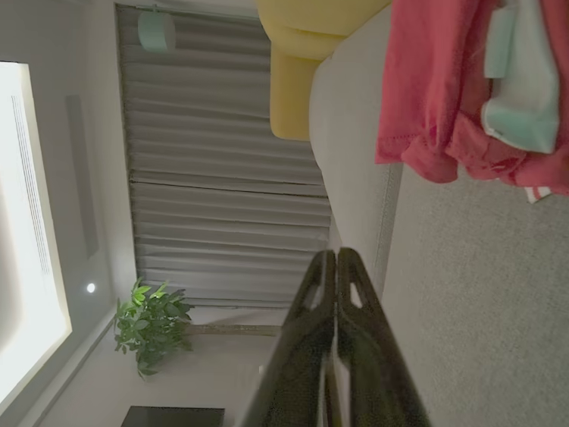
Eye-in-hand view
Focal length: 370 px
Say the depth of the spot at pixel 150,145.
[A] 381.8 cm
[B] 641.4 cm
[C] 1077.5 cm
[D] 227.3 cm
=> A
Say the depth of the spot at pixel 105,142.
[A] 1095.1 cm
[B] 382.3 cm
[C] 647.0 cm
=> B
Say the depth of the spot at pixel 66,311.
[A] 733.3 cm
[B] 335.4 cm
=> B
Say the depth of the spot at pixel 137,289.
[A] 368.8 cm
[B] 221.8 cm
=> A
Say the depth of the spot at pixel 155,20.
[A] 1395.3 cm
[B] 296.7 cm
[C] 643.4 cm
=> B
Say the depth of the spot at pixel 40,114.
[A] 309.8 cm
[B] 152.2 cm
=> A
